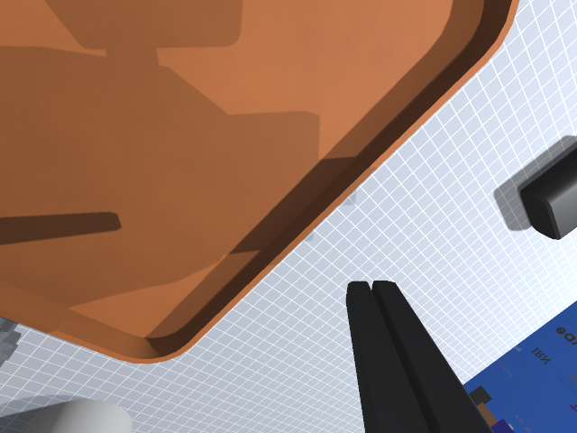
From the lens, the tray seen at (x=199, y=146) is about 0.127 m away.
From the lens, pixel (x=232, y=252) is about 0.154 m away.
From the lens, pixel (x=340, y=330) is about 0.204 m away.
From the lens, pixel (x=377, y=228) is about 0.172 m away.
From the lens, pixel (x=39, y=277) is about 0.137 m away.
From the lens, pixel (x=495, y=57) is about 0.142 m away.
